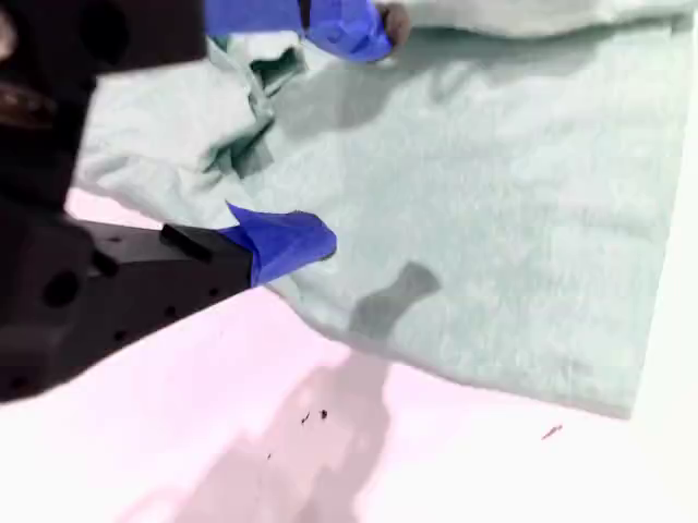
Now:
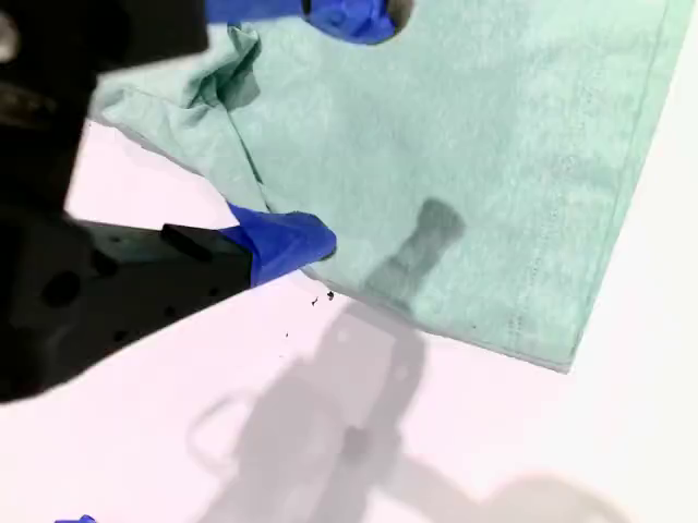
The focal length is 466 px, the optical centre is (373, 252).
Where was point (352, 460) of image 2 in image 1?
out of view
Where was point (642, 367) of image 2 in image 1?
out of view
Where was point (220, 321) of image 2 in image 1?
[195, 438]
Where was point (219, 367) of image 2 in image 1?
[185, 497]
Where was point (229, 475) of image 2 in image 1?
out of view
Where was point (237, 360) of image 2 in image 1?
[208, 489]
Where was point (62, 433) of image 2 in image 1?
out of view
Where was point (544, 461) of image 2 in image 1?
out of view
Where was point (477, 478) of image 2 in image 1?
out of view
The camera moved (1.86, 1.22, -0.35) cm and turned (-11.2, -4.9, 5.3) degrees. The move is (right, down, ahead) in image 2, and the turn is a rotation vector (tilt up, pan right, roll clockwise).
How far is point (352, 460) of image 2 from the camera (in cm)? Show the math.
Match in image 1: out of view, so can't triangulate
Estimated depth ≈ 15.2 cm
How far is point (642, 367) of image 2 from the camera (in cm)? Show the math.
Match in image 1: out of view, so can't triangulate
Estimated depth ≈ 12.3 cm
